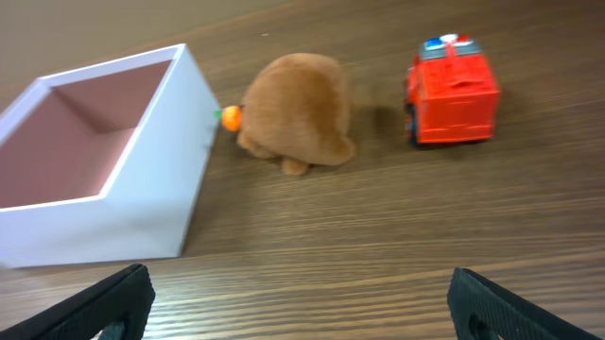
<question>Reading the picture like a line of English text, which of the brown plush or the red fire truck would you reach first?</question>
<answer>The brown plush</answer>
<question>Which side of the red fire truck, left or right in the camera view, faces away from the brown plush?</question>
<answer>Right</answer>
